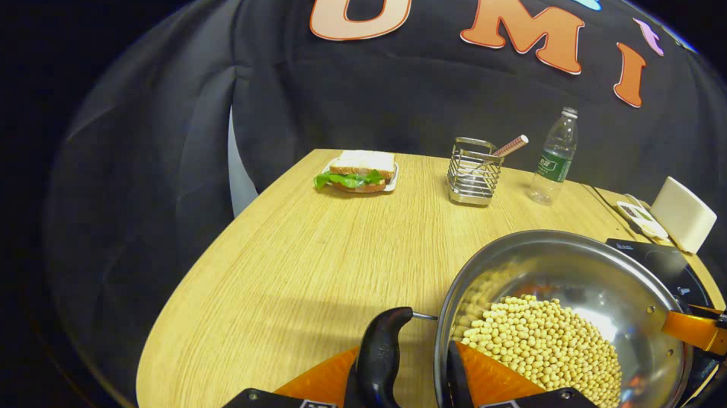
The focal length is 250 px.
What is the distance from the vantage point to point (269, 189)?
0.442m

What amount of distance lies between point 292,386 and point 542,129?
32.17 inches

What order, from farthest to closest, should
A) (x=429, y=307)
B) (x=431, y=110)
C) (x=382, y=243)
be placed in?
(x=431, y=110), (x=382, y=243), (x=429, y=307)

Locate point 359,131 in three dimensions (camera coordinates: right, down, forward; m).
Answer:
(-0.019, -0.253, 0.719)

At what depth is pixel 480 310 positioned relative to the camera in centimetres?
17.1

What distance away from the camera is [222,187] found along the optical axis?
662 millimetres

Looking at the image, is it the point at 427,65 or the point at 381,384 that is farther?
the point at 427,65

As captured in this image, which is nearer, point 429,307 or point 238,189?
point 429,307

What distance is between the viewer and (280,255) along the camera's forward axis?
0.289 m

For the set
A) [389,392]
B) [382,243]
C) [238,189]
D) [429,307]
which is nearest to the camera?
[389,392]

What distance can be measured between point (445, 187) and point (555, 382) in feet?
1.344

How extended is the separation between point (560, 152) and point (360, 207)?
0.390 meters

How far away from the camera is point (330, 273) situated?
26.2 cm

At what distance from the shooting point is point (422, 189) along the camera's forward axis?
44.1 centimetres

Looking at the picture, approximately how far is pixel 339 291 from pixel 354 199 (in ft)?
0.662

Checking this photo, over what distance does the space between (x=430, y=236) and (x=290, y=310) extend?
0.687 ft

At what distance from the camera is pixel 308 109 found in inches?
28.06

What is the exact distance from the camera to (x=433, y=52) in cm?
52.3

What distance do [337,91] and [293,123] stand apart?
19.2 cm

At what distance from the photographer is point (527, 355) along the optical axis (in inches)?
4.99

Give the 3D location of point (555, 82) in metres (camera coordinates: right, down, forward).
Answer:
(0.513, -0.433, 0.454)

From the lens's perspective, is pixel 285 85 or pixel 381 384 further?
pixel 285 85

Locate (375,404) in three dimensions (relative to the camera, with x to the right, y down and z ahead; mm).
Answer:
(0, 95, 70)
